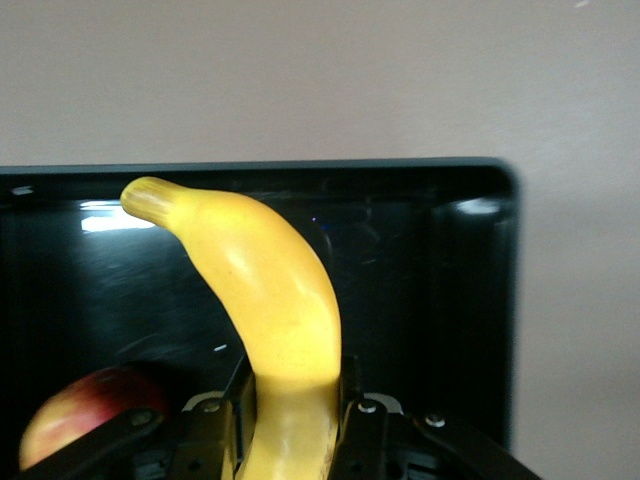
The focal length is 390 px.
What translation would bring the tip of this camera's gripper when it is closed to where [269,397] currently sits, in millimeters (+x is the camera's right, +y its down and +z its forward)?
(-9, -8, -28)

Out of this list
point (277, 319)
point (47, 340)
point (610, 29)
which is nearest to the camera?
point (277, 319)

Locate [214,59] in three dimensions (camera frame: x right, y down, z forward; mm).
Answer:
(-73, -124, 259)

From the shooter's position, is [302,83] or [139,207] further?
[302,83]

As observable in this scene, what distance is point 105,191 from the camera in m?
0.24

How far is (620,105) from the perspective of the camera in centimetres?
25.6

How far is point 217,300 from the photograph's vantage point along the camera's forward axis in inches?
10.75

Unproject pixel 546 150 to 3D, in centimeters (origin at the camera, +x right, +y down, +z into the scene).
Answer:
(15.0, -6.3, 25.9)

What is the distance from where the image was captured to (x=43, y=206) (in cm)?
27.1

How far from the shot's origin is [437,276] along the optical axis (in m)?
0.27

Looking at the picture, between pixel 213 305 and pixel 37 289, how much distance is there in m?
0.13

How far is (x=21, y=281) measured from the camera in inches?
10.86

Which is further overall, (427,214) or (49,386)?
(49,386)

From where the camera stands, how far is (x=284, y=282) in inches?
5.27

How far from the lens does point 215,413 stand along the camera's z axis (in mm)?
114

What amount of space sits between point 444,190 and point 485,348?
95mm

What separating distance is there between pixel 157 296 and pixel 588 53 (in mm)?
335

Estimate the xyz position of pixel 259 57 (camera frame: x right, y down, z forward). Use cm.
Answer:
(-4.3, -12.5, 25.8)

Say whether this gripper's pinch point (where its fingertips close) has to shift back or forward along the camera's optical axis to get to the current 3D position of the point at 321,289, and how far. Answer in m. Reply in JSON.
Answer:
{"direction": "back", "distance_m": 0.024}

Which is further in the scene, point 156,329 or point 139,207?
point 156,329

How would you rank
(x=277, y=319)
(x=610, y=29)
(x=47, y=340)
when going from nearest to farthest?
1. (x=277, y=319)
2. (x=610, y=29)
3. (x=47, y=340)

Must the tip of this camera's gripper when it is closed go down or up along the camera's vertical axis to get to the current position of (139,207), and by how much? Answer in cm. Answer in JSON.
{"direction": "up", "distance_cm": 7.6}

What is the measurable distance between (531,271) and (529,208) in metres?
0.04

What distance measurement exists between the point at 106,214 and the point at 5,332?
109mm

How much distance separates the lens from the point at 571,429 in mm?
277

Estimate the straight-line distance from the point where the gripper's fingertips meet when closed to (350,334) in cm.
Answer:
11.2

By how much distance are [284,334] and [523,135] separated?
0.22 m
